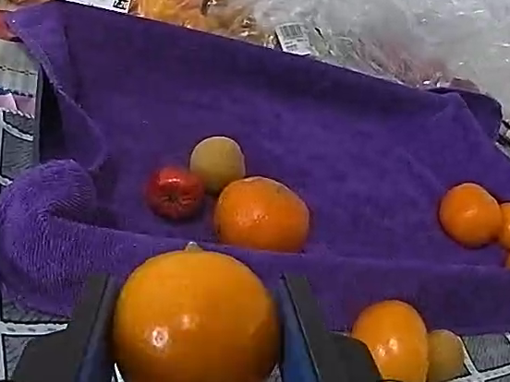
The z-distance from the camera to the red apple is 0.240 m.
